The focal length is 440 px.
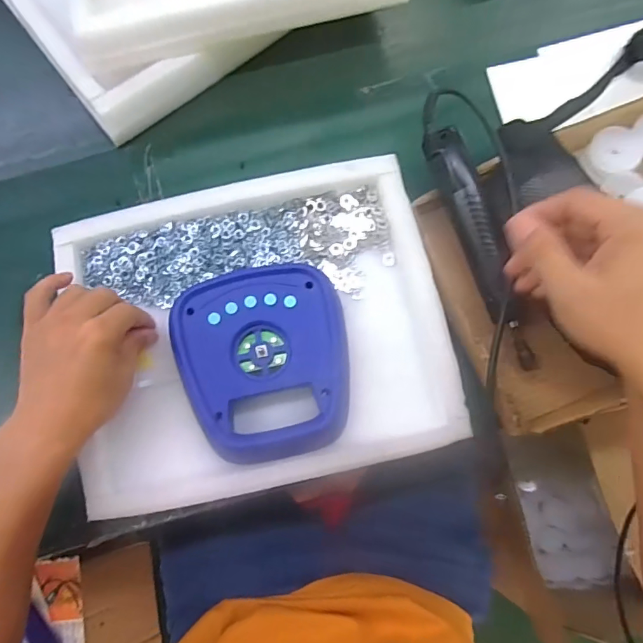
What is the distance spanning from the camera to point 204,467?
392 mm

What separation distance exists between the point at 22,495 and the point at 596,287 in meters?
0.44

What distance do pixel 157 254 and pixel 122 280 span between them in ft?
0.14

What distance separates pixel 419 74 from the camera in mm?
561

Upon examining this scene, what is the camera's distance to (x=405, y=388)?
422 millimetres

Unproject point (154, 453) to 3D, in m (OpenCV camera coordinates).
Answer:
(-0.160, 0.128, 0.395)

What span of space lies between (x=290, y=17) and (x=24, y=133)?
41.81 inches

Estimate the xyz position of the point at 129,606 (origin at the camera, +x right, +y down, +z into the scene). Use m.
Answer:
(-0.370, 0.550, 0.762)

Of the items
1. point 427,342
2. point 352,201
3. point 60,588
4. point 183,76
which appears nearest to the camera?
point 427,342

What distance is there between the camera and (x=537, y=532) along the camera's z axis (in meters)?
0.99

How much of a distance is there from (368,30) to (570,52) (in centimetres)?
23.0

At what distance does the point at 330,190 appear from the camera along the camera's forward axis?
47.0cm

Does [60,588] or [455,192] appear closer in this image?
[455,192]

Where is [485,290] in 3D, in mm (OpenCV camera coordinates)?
(158, -26, 453)

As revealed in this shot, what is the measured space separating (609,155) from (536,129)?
0.332 ft

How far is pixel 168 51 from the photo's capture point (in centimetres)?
49.1

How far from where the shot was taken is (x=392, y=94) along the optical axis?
57.0cm

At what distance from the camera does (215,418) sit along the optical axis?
375mm

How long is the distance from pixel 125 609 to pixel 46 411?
2.191 ft

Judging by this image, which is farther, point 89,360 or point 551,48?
point 551,48

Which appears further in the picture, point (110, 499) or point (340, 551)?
point (340, 551)

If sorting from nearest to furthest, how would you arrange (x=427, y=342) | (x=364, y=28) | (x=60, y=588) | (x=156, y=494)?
(x=156, y=494) < (x=427, y=342) < (x=364, y=28) < (x=60, y=588)

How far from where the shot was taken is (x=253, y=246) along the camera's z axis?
455mm
